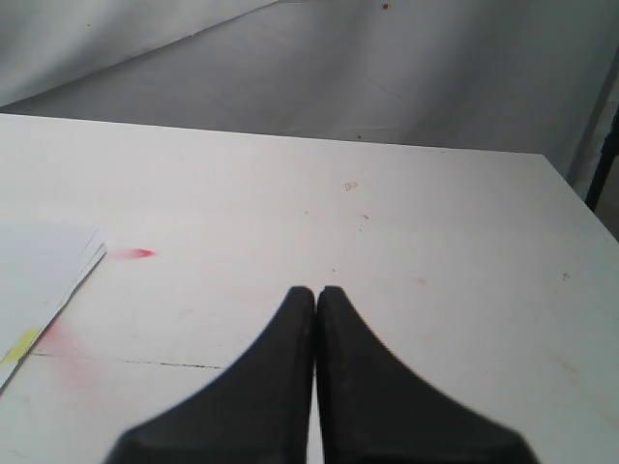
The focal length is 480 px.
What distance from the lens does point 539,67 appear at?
890 mm

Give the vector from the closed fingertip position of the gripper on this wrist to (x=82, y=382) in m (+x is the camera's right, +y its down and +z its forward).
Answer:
(-0.149, 0.077, 0.194)

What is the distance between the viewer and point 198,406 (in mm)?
64

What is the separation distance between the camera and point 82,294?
0.382 m

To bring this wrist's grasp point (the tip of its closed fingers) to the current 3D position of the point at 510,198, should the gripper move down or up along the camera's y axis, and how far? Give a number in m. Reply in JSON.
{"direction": "up", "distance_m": 0.050}

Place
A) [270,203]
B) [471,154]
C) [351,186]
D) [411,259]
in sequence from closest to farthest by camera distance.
[411,259] → [270,203] → [351,186] → [471,154]

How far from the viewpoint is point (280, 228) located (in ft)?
1.581

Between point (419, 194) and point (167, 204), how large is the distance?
0.286 m

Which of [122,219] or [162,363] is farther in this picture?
[122,219]

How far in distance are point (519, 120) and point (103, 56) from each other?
79.8cm

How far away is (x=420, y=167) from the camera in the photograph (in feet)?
2.046

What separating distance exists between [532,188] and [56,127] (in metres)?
0.634

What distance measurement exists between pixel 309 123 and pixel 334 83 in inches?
3.70

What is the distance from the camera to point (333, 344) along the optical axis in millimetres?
87

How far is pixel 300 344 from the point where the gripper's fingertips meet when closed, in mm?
35

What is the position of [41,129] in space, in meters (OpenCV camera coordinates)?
(-0.362, -0.113, 0.651)

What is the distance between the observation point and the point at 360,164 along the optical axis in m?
0.619

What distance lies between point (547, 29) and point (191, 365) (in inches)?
33.32

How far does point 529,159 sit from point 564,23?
0.343 meters

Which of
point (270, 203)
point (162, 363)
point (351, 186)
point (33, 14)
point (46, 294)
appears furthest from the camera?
point (33, 14)

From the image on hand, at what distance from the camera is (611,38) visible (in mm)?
859

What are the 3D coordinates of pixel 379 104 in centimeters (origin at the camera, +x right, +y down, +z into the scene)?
(14.0, -21.1, 93.5)

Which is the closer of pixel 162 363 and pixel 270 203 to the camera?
pixel 162 363

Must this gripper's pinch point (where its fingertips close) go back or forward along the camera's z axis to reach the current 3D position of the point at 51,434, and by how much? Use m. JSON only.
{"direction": "forward", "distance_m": 0.162}

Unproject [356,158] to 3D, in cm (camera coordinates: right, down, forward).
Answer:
(6.4, -7.3, 63.5)

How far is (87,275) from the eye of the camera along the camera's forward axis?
1.318 ft

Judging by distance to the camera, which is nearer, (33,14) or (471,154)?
(471,154)
